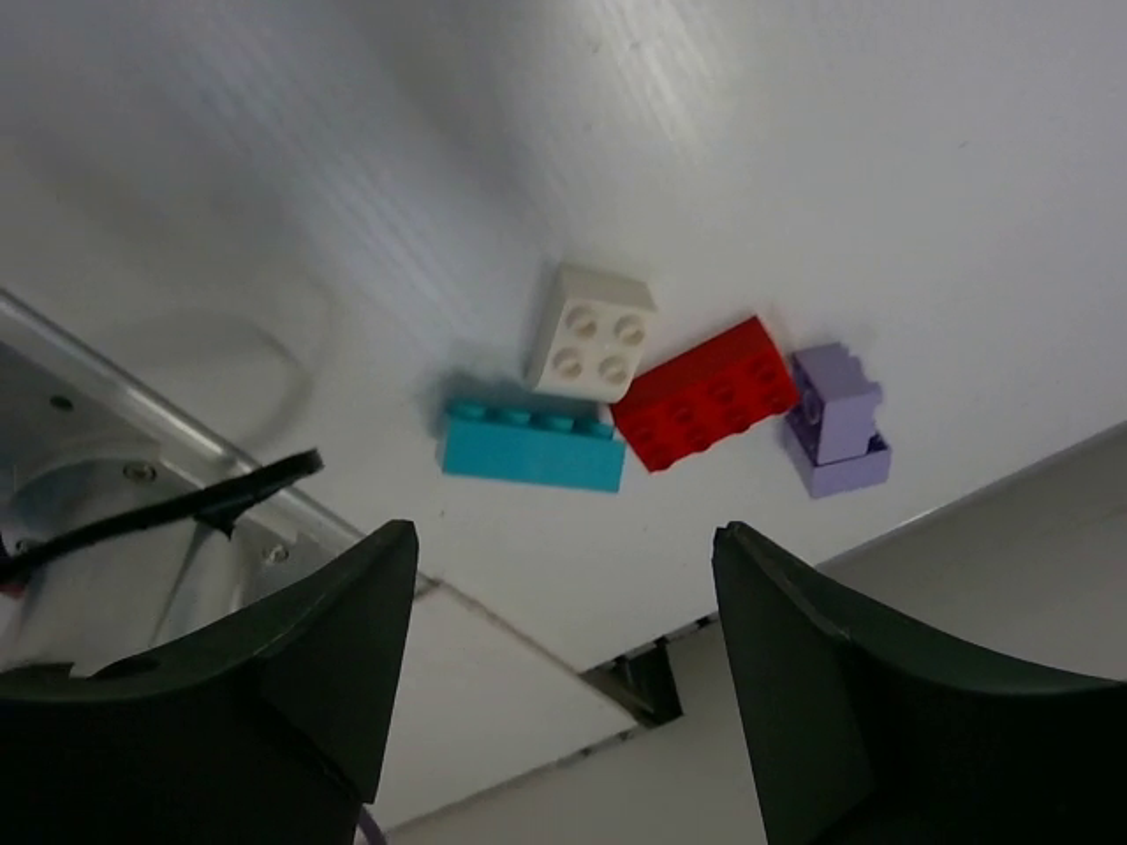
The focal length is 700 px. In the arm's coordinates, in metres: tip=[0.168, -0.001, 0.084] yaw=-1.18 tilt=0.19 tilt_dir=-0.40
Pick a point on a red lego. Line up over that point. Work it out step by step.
Red lego: pixel (729, 382)
Where the gripper would land: (521, 285)
Error right in the picture ≈ 0.071 m
Error up in the picture ≈ -0.033 m
Picture right, in the arm's axes = (cos(yaw), sin(yaw)) = (cos(-1.18), sin(-1.18)) = (0.381, -0.925)
Picture up, in the arm's axes = (-sin(yaw), cos(yaw)) = (0.925, 0.381)
Move = error right × picture right + error up × picture up = 0.071 × (0.381, -0.925) + (-0.033) × (0.925, 0.381) = (-0.003, -0.078) m
Target = tip + move = (0.168, -0.001) + (-0.003, -0.078) = (0.165, -0.079) m
Distance to move = √((-0.003)² + (-0.078)²) = 0.078 m
Lined up already (within 0.02 m)? 0.078 ≥ 0.02, so no
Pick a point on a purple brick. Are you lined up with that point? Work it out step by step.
Purple brick: pixel (832, 421)
Where the gripper would land: (521, 285)
Error right in the picture ≈ 0.107 m
Error up in the picture ≈ -0.046 m
Picture right, in the arm's axes = (cos(yaw), sin(yaw)) = (cos(-1.18), sin(-1.18)) = (0.381, -0.925)
Picture up, in the arm's axes = (-sin(yaw), cos(yaw)) = (0.925, 0.381)
Move = error right × picture right + error up × picture up = 0.107 × (0.381, -0.925) + (-0.046) × (0.925, 0.381) = (-0.002, -0.117) m
Target = tip + move = (0.168, -0.001) + (-0.002, -0.117) = (0.166, -0.118) m
Distance to move = √((-0.002)² + (-0.117)²) = 0.117 m
Lined up (within 0.02 m)? 0.117 ≥ 0.02, so no
